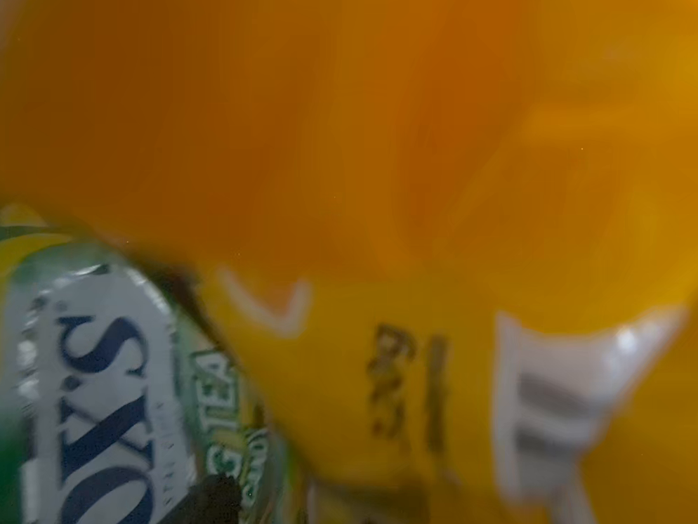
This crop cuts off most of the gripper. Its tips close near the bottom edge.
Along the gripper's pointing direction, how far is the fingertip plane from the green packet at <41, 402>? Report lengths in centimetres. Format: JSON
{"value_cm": 1.5}

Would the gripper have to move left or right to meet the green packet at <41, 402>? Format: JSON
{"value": "left"}

